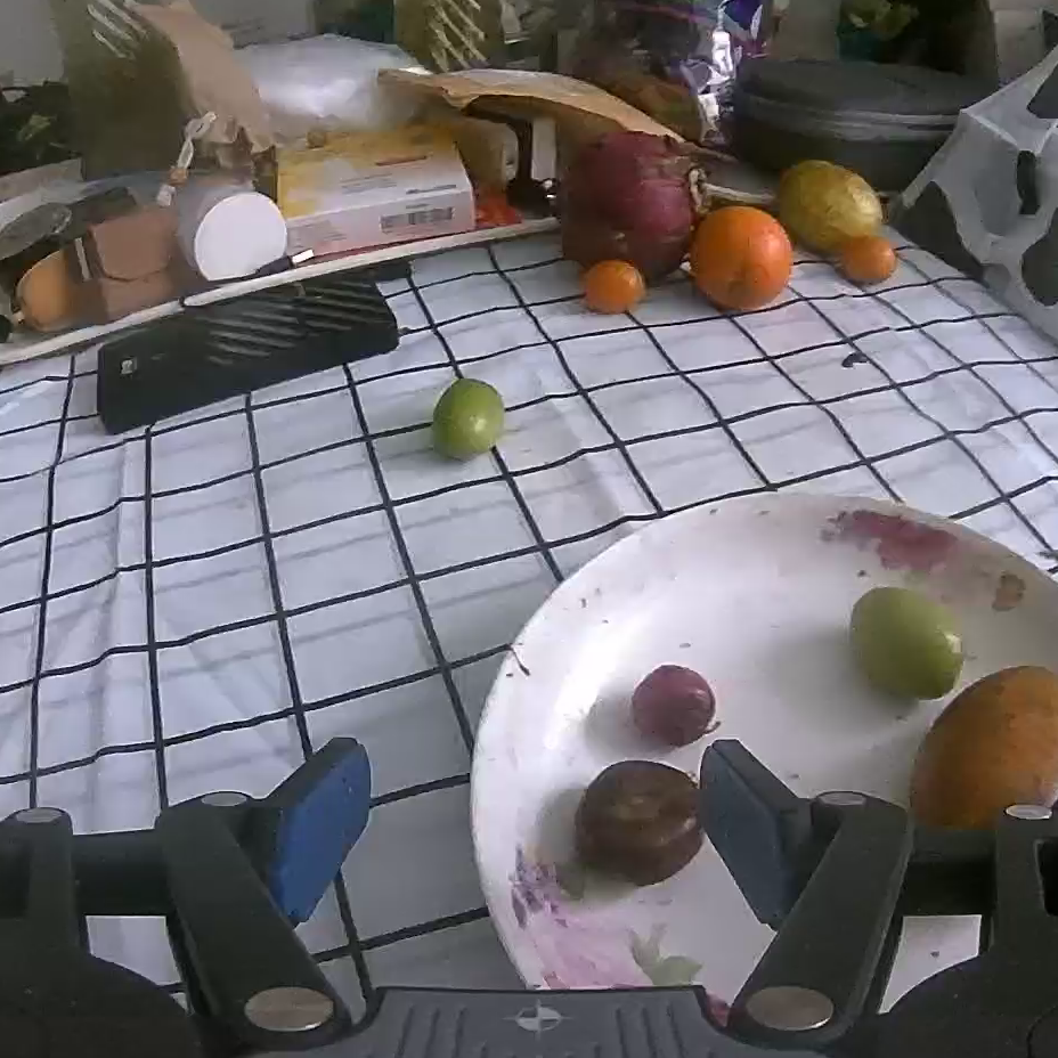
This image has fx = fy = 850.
Work out how far the lime is from the camera's viewpoint.
31.8 cm.
how wide the lime is?
2.8 cm.
At what distance from the camera does the counter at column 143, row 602 appear?
28.1 cm.
How far off is the brown fruit from whoever took this picture?
19.6 cm.
